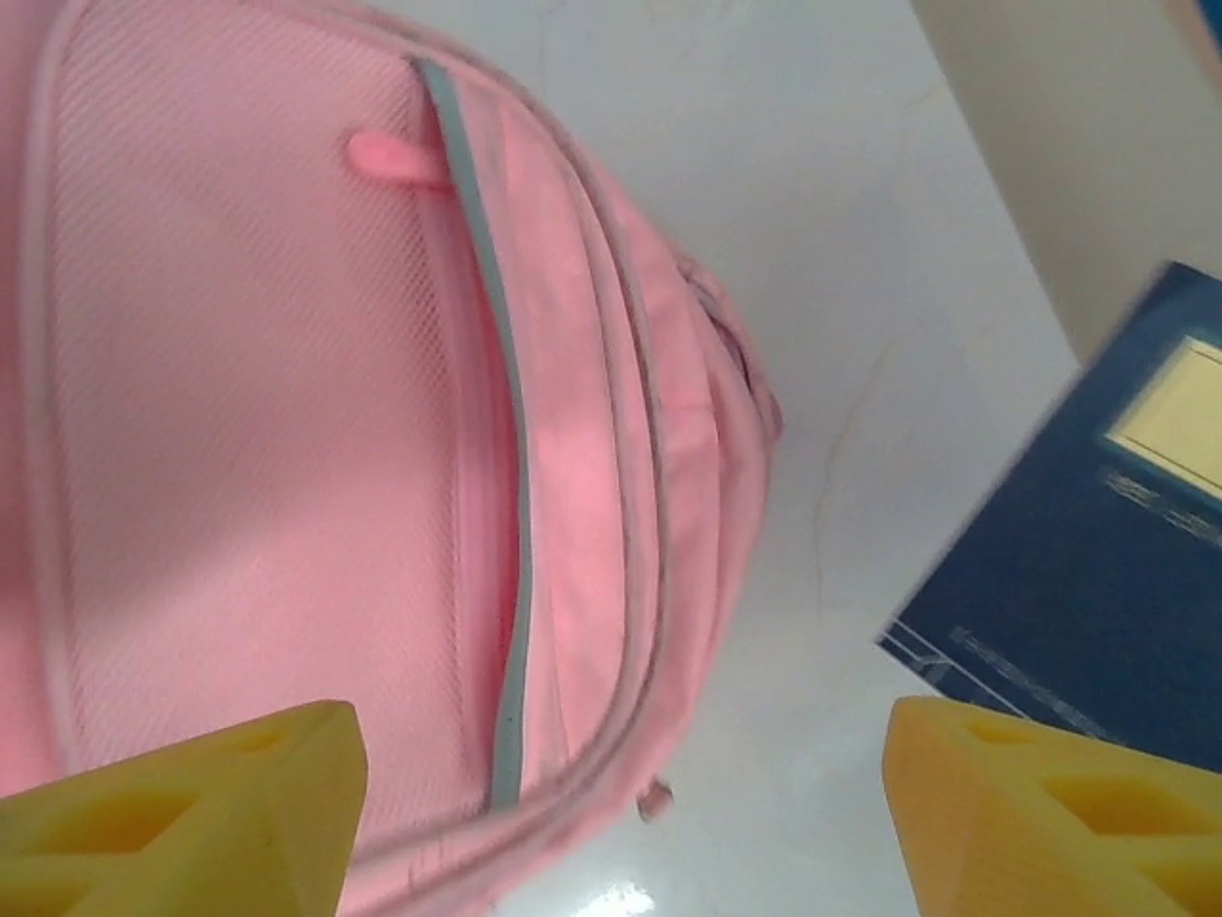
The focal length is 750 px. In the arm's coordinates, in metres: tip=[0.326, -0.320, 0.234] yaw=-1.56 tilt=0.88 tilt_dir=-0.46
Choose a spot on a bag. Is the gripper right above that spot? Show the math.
Bag: pixel (384, 425)
Going straight down, the gripper lands at: (419, 720)
Gap right in the picture ~ -0.015 m
Gap up in the picture ~ 0.071 m
Picture right, in the arm's axes = (cos(yaw), sin(yaw)) = (cos(-1.56), sin(-1.56)) = (0.011, -1.000)
Picture up, in the arm's axes = (-sin(yaw), cos(yaw)) = (1.000, 0.011)
Move = gap right * picture right + gap up * picture up = -0.015 * (0.011, -1.000) + 0.071 * (1.000, 0.011) = (0.071, 0.016) m
Goal = tip + move = (0.326, -0.320) + (0.071, 0.016) = (0.397, -0.304) m
Distance to move = sqrt(0.071**2 + 0.016**2) = 0.073 m
Lined up (within 0.02 m)? 0.073 >= 0.02, so no
